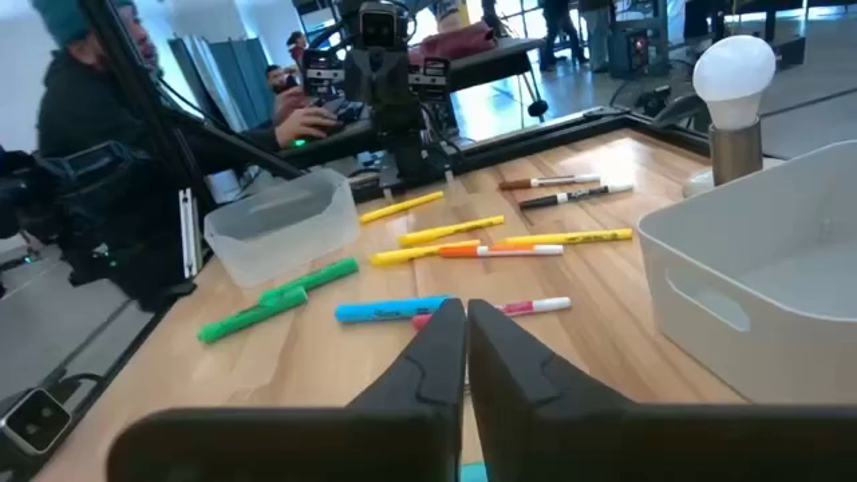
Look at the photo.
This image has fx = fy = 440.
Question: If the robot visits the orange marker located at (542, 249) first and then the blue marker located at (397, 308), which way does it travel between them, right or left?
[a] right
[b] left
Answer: [b] left

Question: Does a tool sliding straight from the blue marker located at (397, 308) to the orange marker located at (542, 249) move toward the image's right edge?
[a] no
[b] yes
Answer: [b] yes

